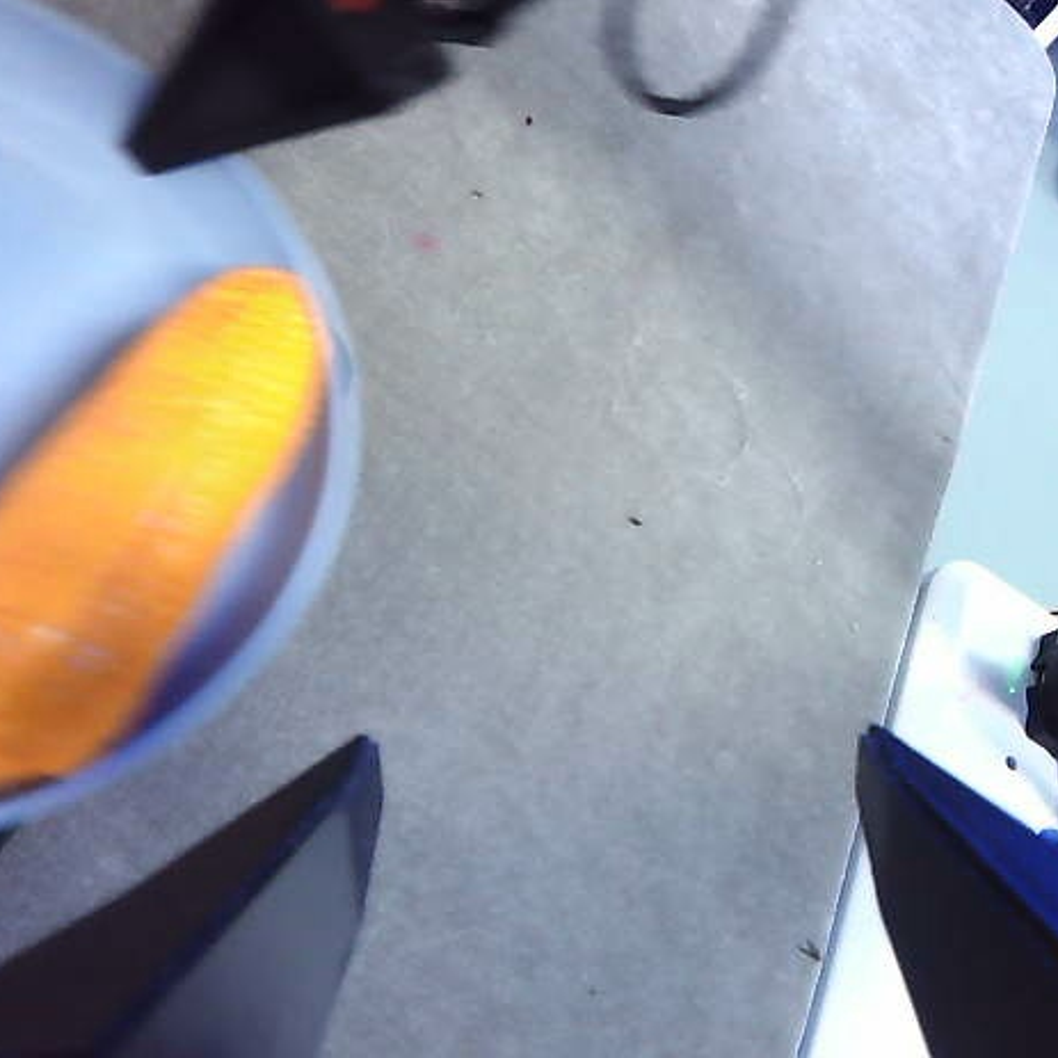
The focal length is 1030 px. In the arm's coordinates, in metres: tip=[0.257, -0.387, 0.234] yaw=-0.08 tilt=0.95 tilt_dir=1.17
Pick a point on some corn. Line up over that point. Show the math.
Corn: pixel (103, 567)
Where the gripper would land: (332, 966)
Offset right in the image ~ -0.074 m
Offset up in the image ~ 0.078 m
Image right, in the arm's axes = (cos(yaw), sin(yaw)) = (cos(-0.08), sin(-0.08)) = (0.997, -0.080)
Image up, in the arm's axes = (-sin(yaw), cos(yaw)) = (0.080, 0.997)
Move = offset right * image right + offset up * image up = -0.074 * (0.997, -0.080) + 0.078 * (0.080, 0.997) = (-0.068, 0.084) m
Target = tip + move = (0.257, -0.387) + (-0.068, 0.084) = (0.189, -0.303) m
Distance to move = sqrt((-0.068)**2 + 0.084**2) = 0.108 m
Lined up already (within 0.02 m)? 0.108 >= 0.02, so no
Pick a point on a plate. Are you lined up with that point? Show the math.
Plate: pixel (12, 236)
Where the gripper would land: (332, 966)
Offset right in the image ~ -0.122 m
Offset up in the image ~ 0.183 m
Image right, in the arm's axes = (cos(yaw), sin(yaw)) = (cos(-0.08), sin(-0.08)) = (0.997, -0.080)
Image up, in the arm's axes = (-sin(yaw), cos(yaw)) = (0.080, 0.997)
Move = offset right * image right + offset up * image up = -0.122 * (0.997, -0.080) + 0.183 * (0.080, 0.997) = (-0.107, 0.192) m
Target = tip + move = (0.257, -0.387) + (-0.107, 0.192) = (0.150, -0.195) m
Distance to move = sqrt((-0.107)**2 + 0.192**2) = 0.220 m
Lined up (within 0.02 m)? 0.220 >= 0.02, so no
